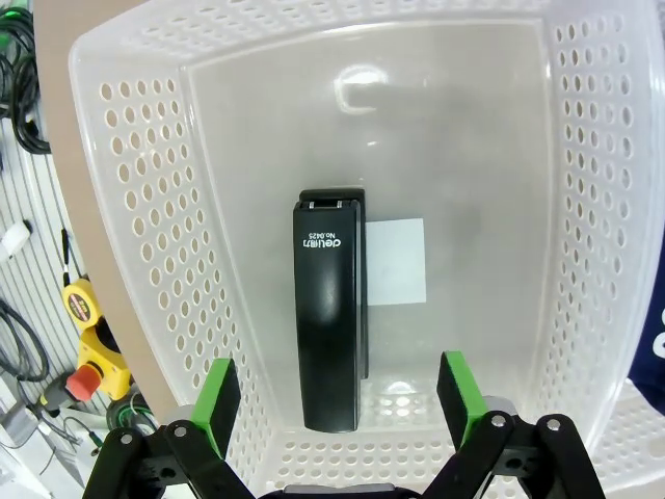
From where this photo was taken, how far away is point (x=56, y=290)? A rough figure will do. Around 17 inches.
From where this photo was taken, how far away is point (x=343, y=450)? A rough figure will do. Around 10 inches.
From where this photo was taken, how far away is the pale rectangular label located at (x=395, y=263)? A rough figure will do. Around 8 inches.
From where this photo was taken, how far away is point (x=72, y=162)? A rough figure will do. Around 8 inches.
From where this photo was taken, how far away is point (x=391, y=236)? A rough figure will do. Around 8 inches.
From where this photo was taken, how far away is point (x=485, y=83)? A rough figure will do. Around 6 inches.
